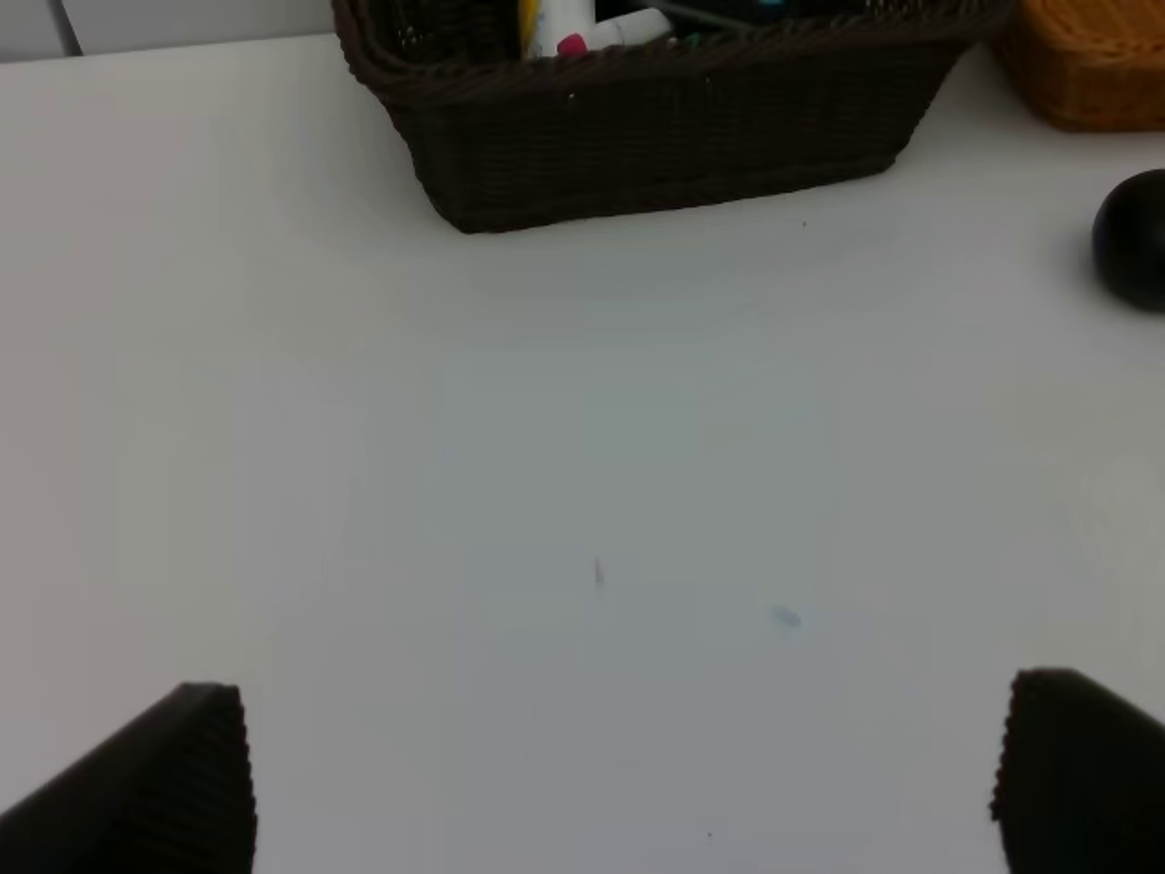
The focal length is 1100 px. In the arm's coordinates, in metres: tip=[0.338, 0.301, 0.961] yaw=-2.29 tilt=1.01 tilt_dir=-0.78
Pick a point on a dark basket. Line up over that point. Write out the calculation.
Dark basket: pixel (674, 130)
Spot straight below the gripper: below the picture
Error right in the picture ≈ 0.056 m
Error up in the picture ≈ 0.359 m
Picture right, in the arm's axes = (cos(yaw), sin(yaw)) = (cos(-2.29), sin(-2.29)) = (-0.659, -0.752)
Picture up, in the arm's axes = (-sin(yaw), cos(yaw)) = (0.752, -0.659)
Move = error right * picture right + error up * picture up = 0.056 * (-0.659, -0.752) + 0.359 * (0.752, -0.659) = (0.233, -0.279) m
Target = tip + move = (0.338, 0.301) + (0.233, -0.279) = (0.571, 0.022) m
Distance to move = sqrt(0.233^2 + (-0.279)^2) = 0.363 m
Already lined up (within 0.02 m)? 0.363 >= 0.02, so no
